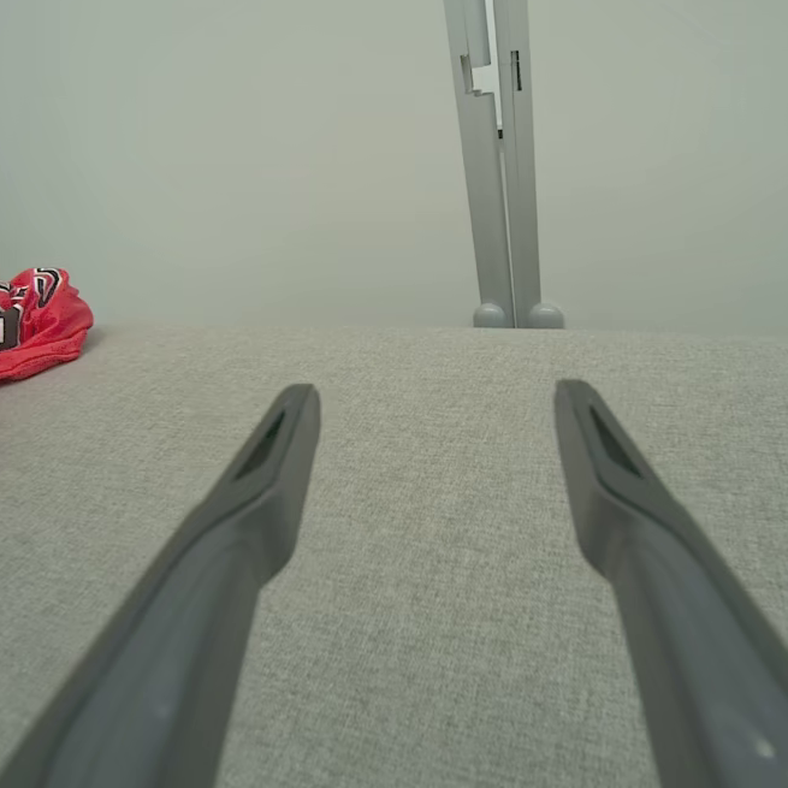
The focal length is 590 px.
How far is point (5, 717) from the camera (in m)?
0.18
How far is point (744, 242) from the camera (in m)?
0.56
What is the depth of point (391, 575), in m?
0.21
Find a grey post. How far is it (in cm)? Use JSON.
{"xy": [489, 164], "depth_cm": 61.4}
